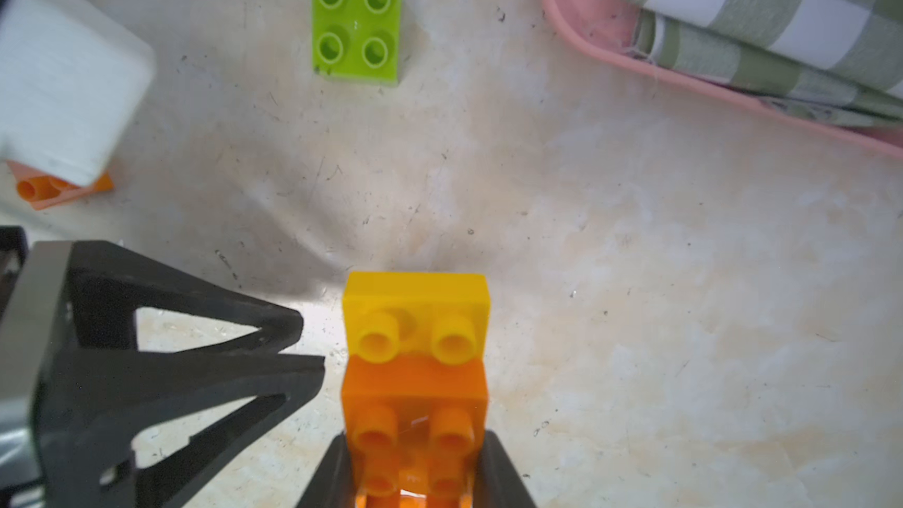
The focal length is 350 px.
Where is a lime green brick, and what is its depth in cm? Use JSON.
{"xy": [356, 1], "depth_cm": 12.6}
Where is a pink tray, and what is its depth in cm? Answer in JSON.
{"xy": [593, 19], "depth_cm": 13.6}
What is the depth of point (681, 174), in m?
0.16
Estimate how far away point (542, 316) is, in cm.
18.0
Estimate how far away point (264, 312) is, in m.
0.14
